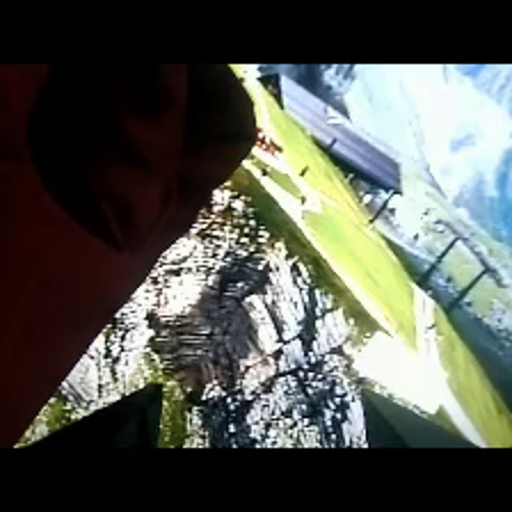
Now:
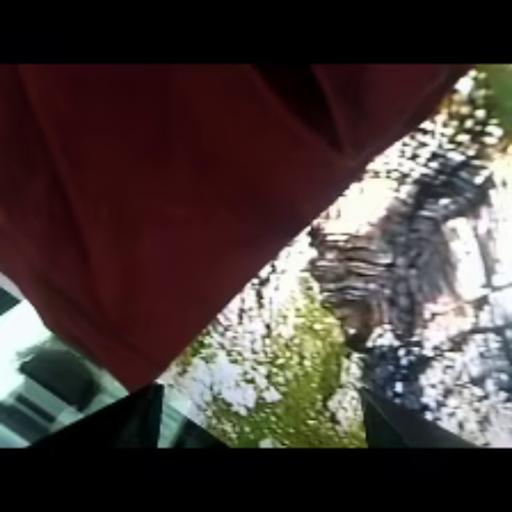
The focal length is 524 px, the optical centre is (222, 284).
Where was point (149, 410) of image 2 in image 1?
on the gripper
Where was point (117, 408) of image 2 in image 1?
on the gripper
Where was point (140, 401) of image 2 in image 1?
on the gripper
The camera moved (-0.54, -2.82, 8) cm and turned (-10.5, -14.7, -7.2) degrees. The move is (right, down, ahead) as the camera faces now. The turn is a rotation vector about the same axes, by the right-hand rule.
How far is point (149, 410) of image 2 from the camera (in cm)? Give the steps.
Same point in image 1: it moves with the camera, so can't triangulate
Depth: about 14.9 cm
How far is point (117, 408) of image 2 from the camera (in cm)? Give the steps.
Same point in image 1: it moves with the camera, so can't triangulate
Depth: about 14.0 cm
